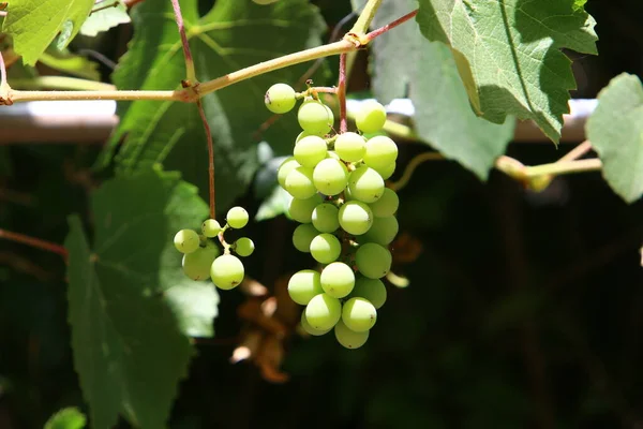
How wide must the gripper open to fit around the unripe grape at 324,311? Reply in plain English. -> The unripe grape at 324,311: about 14 millimetres.
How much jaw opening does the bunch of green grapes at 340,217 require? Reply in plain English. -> Somewhere near 42 millimetres.
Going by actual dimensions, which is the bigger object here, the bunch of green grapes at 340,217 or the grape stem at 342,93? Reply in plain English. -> I think the bunch of green grapes.
